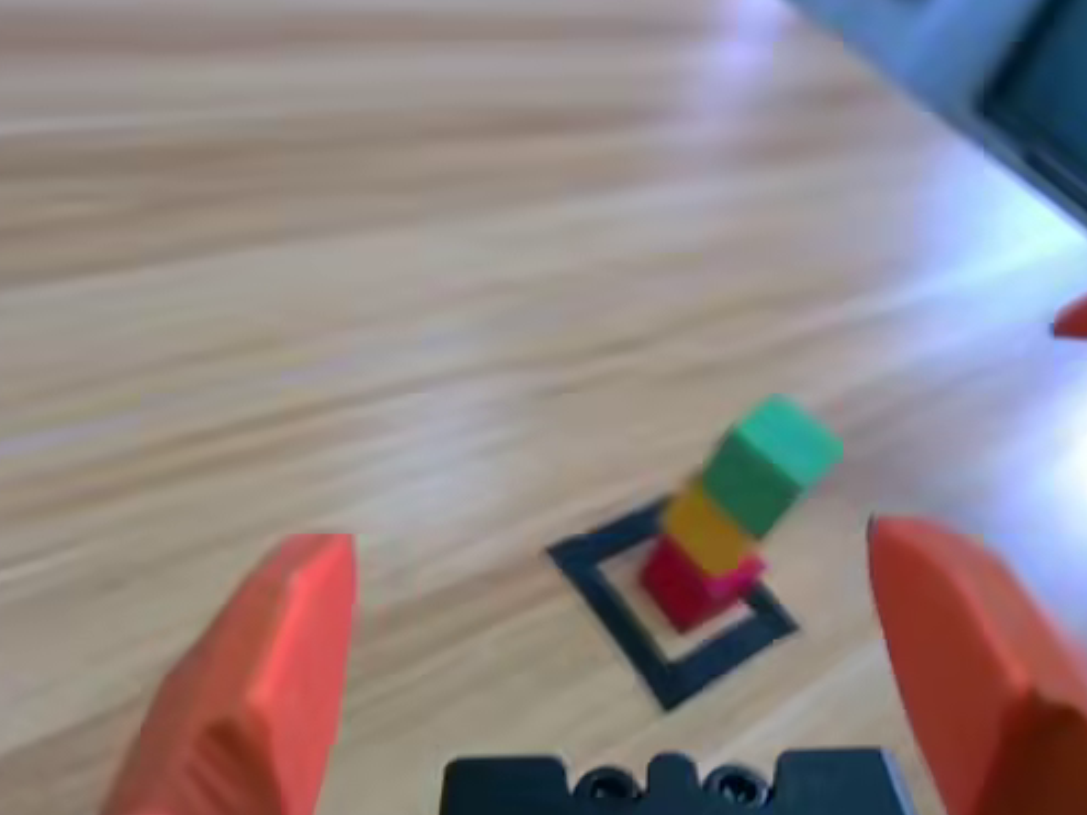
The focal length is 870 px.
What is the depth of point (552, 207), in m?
0.64
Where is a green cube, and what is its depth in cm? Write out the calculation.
Location: (774, 455)
Edges: (723, 507), (813, 417)
Span in pixels = sqrt((813 - 723)^2 + (507 - 417)^2) = 127 px
Real span ≈ 5.5 cm
Depth = focal length * real span / span in pixels = 870 * 5.5 / 127 = 37.7 cm
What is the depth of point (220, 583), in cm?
38.3
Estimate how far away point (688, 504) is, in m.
0.40
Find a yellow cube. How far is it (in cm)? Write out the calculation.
Location: (697, 521)
Edges: (674, 500), (737, 565)
Span in pixels = sqrt((737 - 674)^2 + (565 - 500)^2) = 91 px
Real span ≈ 4.1 cm
Depth = focal length * real span / span in pixels = 870 * 4.1 / 91 = 39.2 cm
